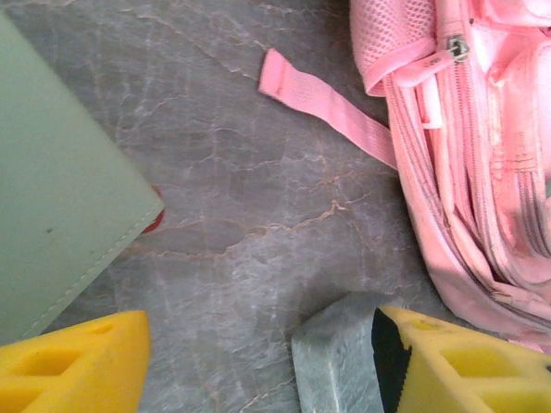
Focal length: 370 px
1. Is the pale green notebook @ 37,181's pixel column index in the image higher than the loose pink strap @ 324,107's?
No
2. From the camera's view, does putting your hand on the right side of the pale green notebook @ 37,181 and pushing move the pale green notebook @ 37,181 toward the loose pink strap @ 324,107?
No
